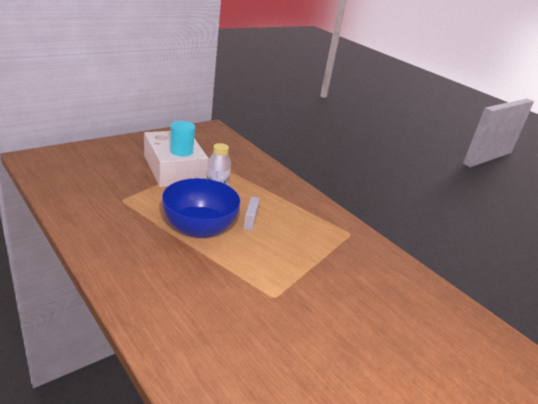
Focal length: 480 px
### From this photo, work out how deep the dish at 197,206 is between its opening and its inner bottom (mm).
53

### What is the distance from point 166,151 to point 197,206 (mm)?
149

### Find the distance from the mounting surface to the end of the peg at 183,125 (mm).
59

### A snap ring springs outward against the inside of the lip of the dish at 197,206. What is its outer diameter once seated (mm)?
141

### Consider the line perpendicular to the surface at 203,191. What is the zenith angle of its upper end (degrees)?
72

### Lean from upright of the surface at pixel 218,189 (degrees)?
9

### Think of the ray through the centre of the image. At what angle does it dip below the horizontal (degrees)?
31

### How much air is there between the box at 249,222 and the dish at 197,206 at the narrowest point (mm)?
15

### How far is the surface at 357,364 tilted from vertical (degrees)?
90

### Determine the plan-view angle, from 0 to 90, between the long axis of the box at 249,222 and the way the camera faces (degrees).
2

